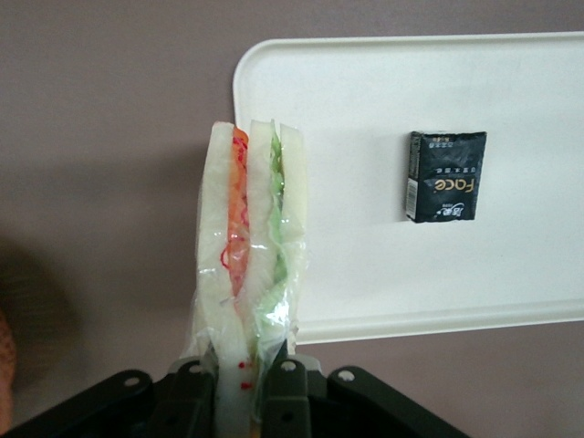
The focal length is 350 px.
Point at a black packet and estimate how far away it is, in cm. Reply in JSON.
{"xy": [444, 175], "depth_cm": 28.6}
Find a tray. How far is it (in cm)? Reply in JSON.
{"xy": [365, 283], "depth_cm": 34.3}
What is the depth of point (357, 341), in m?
0.365
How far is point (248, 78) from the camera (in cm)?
27.7
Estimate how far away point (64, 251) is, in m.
0.311
